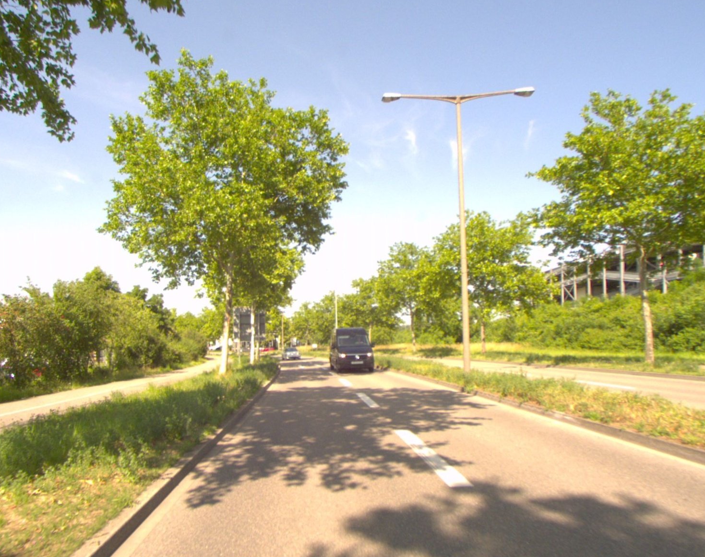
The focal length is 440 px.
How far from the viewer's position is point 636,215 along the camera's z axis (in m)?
17.8

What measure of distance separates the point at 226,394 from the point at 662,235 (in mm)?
18474

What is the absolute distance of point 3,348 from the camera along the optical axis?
15.3 m

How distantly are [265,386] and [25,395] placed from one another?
8.18 meters

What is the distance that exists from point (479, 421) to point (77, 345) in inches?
729

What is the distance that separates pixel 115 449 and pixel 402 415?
245 inches

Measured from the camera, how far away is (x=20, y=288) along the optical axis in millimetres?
18159

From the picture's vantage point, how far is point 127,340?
2842cm

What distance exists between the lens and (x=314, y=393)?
14334 millimetres

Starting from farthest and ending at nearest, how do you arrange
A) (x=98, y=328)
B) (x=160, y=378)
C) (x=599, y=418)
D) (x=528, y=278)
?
(x=528, y=278), (x=160, y=378), (x=98, y=328), (x=599, y=418)

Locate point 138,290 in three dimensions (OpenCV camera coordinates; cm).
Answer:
(-2327, 128, 4515)

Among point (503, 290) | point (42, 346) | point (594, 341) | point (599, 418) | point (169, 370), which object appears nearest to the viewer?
point (599, 418)

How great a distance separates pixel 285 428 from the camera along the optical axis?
27.6 ft

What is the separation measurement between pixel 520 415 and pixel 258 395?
24.2 ft

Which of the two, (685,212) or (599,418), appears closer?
(599,418)

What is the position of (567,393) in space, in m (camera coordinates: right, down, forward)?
(4.70, 2.59, 10.01)

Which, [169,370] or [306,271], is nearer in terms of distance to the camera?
[169,370]

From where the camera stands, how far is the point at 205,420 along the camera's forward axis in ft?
26.4

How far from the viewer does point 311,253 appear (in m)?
22.2

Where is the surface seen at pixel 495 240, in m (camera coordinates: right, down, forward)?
(10.14, -2.52, 33.91)

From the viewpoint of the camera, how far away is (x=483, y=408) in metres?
10.7

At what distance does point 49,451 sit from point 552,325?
5930 centimetres

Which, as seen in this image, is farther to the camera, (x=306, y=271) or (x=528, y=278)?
(x=528, y=278)
